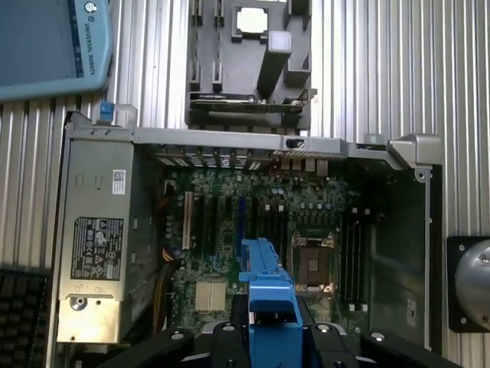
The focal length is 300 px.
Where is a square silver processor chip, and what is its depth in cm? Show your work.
Location: (253, 19)
Opposite edges: (236, 21), (267, 21)
Size in pixels = 267 - 236 = 31 px
Real size ≈ 5.0 cm
Depth = focal length × real size / size in pixels = 300 × 5.0 / 31 = 48.4 cm
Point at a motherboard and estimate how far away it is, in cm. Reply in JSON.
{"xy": [311, 214], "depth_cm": 47.3}
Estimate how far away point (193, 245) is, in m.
0.459
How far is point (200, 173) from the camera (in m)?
0.468
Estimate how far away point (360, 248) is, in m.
0.474
